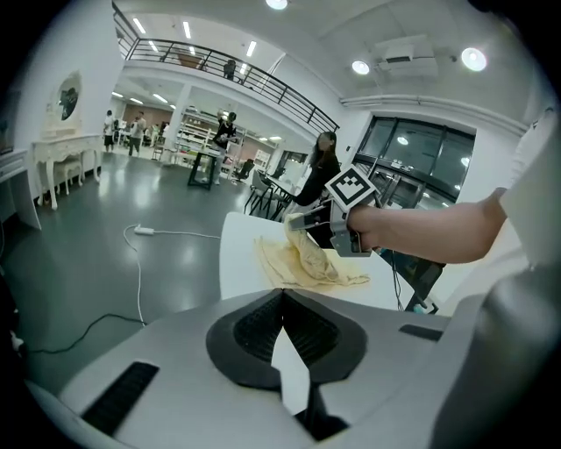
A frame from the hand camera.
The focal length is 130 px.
Compute the depth of point 397,188 in camera coordinates. No need to be exact. Tell me briefly. The camera is separated from point 397,188 by 10 feet.
Would you say point 216,170 or the pants at 309,260 is farther from the camera? Answer in a sentence. In this photo, of point 216,170 and the pants at 309,260, the more distant one is point 216,170.
If I'm looking through this camera, how far away is point 302,104? No need to be exact. Tell me briefly. Point 302,104 has a depth from the camera of 12 feet.
Need the farther of point 201,154 and point 365,281 from the camera. Answer in a sentence. In this photo, of point 201,154 and point 365,281, the more distant one is point 201,154.
